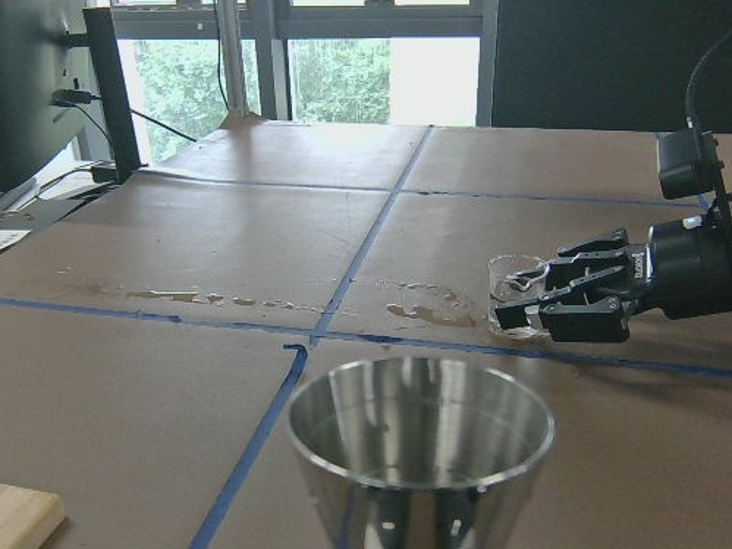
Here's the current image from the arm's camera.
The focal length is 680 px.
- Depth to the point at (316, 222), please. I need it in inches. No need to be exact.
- Close to 33 in.
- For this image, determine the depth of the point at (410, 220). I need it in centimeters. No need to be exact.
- It's 85 cm away.
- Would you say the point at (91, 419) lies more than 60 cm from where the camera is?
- No
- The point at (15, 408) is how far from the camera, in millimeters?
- 499 mm.
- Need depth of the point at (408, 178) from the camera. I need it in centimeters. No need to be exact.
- Depth: 100 cm.
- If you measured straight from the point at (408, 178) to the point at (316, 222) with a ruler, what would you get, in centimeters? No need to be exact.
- The distance is about 21 cm.
